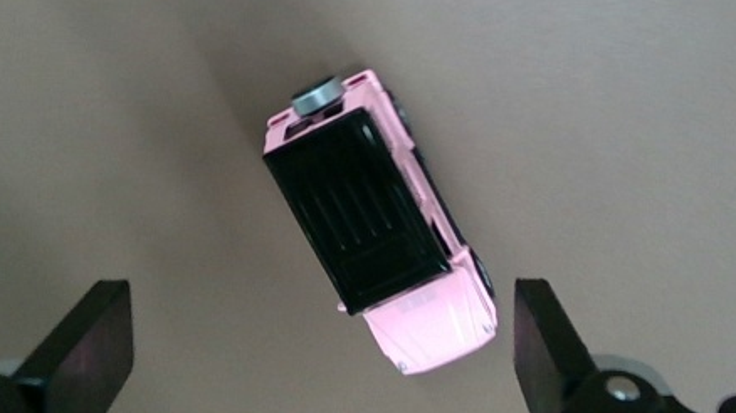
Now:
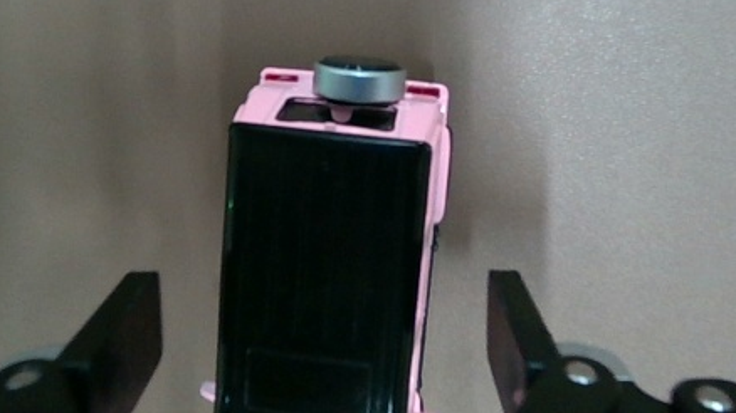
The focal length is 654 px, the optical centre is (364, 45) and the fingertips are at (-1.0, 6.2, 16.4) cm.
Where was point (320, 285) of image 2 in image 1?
[356, 209]
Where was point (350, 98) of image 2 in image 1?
[317, 107]
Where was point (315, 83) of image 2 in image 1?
[296, 111]
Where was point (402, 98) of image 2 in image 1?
[345, 91]
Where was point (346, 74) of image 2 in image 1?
[309, 96]
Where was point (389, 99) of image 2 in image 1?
[337, 96]
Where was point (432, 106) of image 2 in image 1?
[364, 85]
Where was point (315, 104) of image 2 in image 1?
[301, 122]
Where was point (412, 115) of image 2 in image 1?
[353, 96]
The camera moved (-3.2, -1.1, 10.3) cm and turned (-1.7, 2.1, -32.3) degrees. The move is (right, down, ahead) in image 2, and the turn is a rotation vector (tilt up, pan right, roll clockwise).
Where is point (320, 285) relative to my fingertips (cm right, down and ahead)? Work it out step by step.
In image 1: (356, 209)
Lens distortion: small
Corrected for the turn = (356, 209) rotated by (1.7, -2.1, 32.3) degrees = (252, 154)
Shift in y = 154 - 285 = -131 px
Pixels from centre = 154 - 45 = 109 px
Depth = (focal length × move down - pixels from centre × move ahead) / shift = (654 × (-1.1) - 109 × 10.3) / (-131) = (-719.4 - 1122.7) / (-131) = -1842.1 / (-131) = 14.1 cm
Right of the camera = (x - centre x) × depth / focal length = (320 - 364) × 14.1 / 654 = -0.9 cm
Down from the camera = (y - centre y) × depth / focal length = (285 - 45) × 14.1 / 654 = 5.2 cm
Offset = (right, down, depth) - fingertips = (-0.9, 5.2, 14.1) - (-1.0, 6.2, 16.4) = (0.1, -1.0, -2.3) cm
Between the fingers? maybe
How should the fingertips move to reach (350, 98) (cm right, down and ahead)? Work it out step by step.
In image 1: (317, 107)
Lens distortion: small
Corrected for the turn = (317, 107) rotated by (1.7, -2.1, 32.3) degrees = (274, 47)
Shift in x = 274 - 350 = -76 px
Pixels from centre = 274 - 364 = -90 px
Depth = (focal length × move right - pixels from centre × move ahead) / shift = (654 × (-3.2) - (-90) × 10.3) / (-76) = (-2092.8 - (-927)) / (-76) = -1165.8 / (-76) = 15.3 cm
Right of the camera = (x - centre x) × depth / focal length = (350 - 364) × 15.3 / 654 = -0.3 cm
Down from the camera = (y - centre y) × depth / focal length = (98 - 45) × 15.3 / 654 = 1.2 cm
Offset = (right, down, depth) - fingertips = (-0.3, 1.2, 15.3) - (-1.0, 6.2, 16.4) = (0.7, -5.0, -1.1) cm
Between the fingers? no
